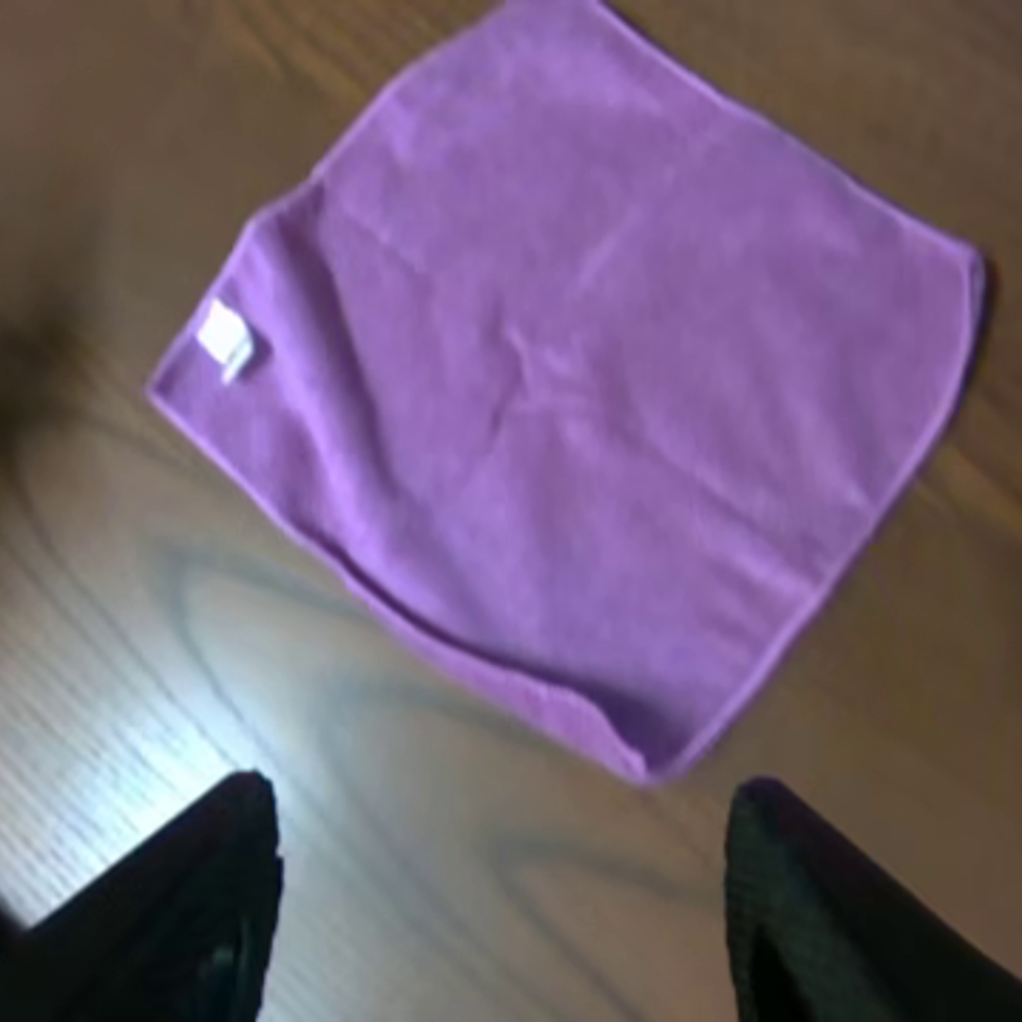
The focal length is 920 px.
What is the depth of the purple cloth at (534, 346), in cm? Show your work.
True size ≈ 30.2 cm
Opposite edges: (297, 191), (853, 555)
Apparent size = √((853 − 297)² + (555 − 191)²) = 665 px
Depth = focal length × true size ÷ apparent size = 920 × 30.2 ÷ 665 = 41.8 cm
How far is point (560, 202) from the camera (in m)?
0.43
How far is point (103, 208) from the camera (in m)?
0.45
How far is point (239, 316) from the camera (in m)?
0.42
